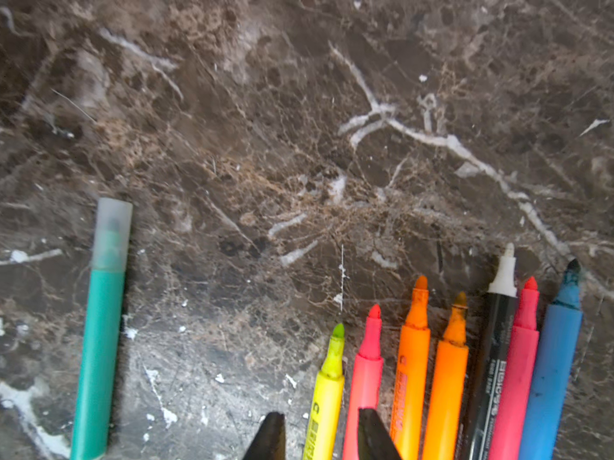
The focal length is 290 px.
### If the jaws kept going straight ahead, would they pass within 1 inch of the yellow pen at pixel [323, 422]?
no

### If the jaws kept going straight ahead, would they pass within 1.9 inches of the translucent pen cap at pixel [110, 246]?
no

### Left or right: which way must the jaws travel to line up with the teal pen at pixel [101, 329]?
left

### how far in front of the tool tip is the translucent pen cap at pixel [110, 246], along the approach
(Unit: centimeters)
7.8

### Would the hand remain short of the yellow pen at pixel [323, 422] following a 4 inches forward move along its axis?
no

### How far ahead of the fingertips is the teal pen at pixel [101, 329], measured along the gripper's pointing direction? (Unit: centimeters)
5.8

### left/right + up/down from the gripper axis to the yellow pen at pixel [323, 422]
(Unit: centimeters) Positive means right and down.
(0.1, 5.0)

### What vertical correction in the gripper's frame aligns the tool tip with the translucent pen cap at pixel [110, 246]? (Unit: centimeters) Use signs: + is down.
-2.5

